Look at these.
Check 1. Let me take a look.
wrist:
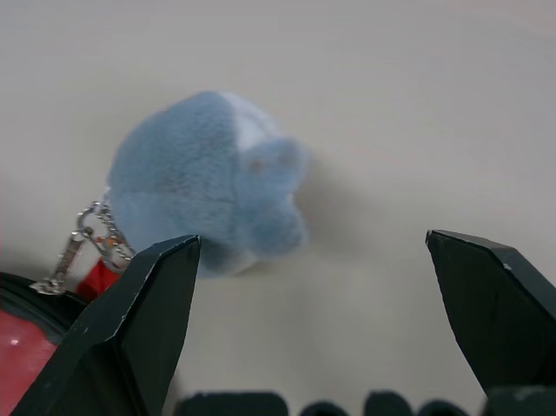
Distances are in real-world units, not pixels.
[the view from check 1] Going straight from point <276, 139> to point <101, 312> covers 7.1 cm.
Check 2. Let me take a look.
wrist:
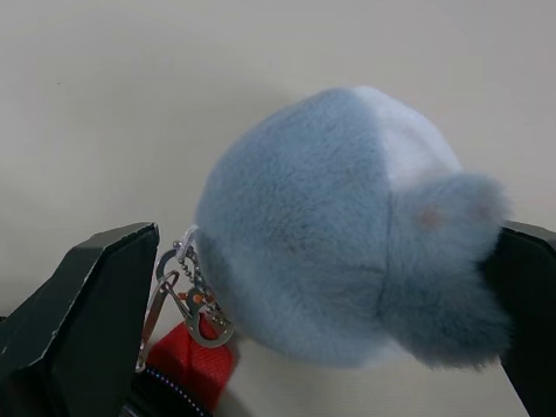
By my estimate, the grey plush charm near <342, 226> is 8.8 cm from the camera.
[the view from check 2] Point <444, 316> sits 8.4 cm from the camera.
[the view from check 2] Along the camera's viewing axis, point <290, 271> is 9.2 cm out.
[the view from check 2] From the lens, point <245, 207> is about 9.8 cm away.
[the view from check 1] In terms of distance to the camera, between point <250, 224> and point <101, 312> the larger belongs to point <250, 224>.
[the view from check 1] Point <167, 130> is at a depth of 11.1 cm.
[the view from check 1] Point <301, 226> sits 9.9 cm from the camera.
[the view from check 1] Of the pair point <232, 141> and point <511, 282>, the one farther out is point <232, 141>.
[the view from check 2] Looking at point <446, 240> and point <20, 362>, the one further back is point <446, 240>.
